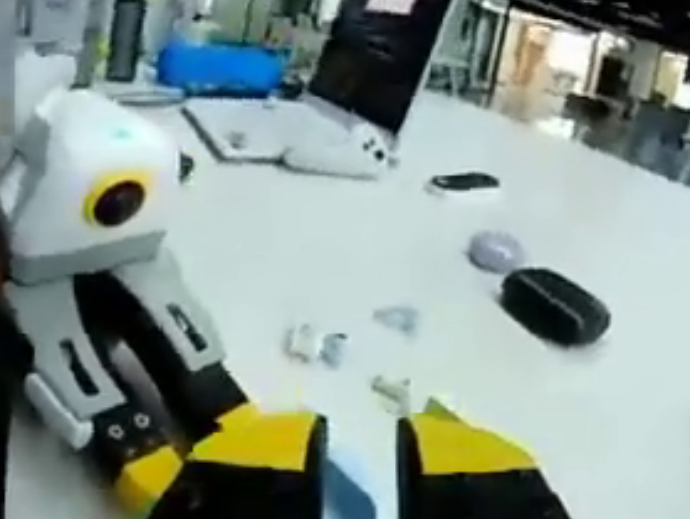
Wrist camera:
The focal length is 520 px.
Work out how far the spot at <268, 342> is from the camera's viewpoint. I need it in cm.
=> I'd estimate 30.8 centimeters.
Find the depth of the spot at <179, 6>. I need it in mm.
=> I'd estimate 1894 millimeters.
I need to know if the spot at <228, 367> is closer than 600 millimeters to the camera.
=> yes
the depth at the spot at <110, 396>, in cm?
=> The camera is 17.9 centimeters from the spot at <110, 396>.
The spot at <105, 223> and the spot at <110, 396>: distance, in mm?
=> The distance is about 66 millimeters.
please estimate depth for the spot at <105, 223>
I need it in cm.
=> Approximately 18.5 centimeters.
